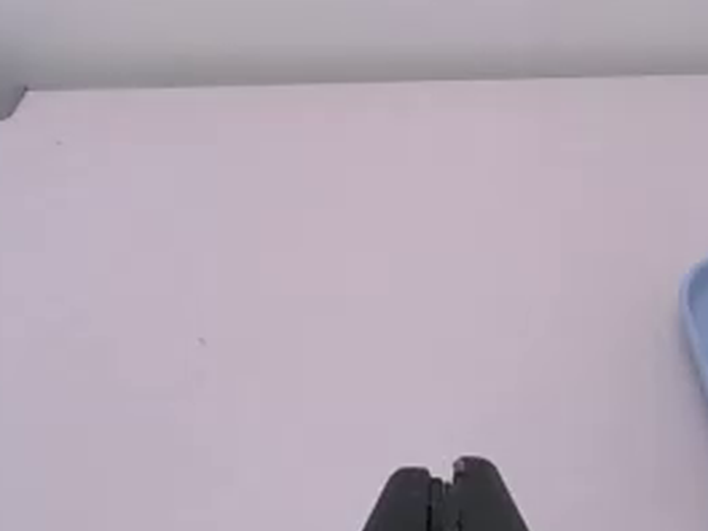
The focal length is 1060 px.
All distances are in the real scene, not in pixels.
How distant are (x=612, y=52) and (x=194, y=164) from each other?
0.243 m

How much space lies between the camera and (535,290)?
427mm

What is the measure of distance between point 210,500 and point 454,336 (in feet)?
0.364

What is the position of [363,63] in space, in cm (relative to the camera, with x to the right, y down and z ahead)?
(0.6, -11.5, 59.0)

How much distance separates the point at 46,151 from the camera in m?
0.532

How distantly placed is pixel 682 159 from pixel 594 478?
0.674 ft

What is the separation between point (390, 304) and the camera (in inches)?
16.73

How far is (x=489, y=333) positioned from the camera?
1.341ft

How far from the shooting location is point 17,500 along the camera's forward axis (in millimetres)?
360

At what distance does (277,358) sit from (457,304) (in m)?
0.074

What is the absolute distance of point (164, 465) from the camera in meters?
0.368

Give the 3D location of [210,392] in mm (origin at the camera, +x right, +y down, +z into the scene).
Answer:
(-51, 45, 394)

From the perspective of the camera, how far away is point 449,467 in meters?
0.359

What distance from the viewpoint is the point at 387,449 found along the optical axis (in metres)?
0.367

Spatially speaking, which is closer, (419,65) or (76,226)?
(76,226)

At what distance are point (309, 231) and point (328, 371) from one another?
88 millimetres

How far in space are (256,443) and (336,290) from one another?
0.084 meters

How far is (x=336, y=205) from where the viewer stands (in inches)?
18.96

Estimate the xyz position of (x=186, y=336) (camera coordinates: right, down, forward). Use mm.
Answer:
(-64, 26, 418)

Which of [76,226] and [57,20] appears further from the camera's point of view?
[57,20]

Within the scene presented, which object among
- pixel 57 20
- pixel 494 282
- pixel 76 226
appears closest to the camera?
pixel 494 282

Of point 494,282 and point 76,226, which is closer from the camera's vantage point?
point 494,282

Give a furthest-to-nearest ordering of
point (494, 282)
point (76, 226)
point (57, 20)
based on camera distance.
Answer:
1. point (57, 20)
2. point (76, 226)
3. point (494, 282)
